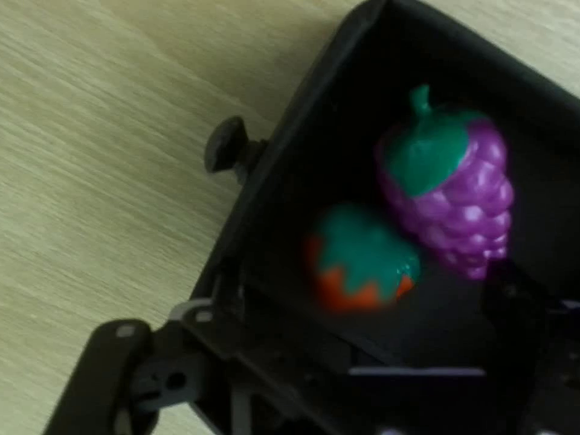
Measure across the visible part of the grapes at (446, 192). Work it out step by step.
Actual size: about 4.7 cm
Edge pixels: (416, 238), (493, 123)
Size in the image = sqrt((493 - 416)^2 + (238 - 123)^2) = 138 px
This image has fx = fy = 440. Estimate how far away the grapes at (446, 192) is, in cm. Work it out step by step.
Depth = focal length * actual size / size in the image = 440 * 4.7 / 138 = 15.0 cm
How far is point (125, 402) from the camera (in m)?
0.086
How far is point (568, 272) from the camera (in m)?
0.197
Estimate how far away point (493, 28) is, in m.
0.170
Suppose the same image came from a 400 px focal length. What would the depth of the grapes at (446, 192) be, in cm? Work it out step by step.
Depth = focal length * actual size / size in the image = 400 * 4.7 / 138 = 13.6 cm
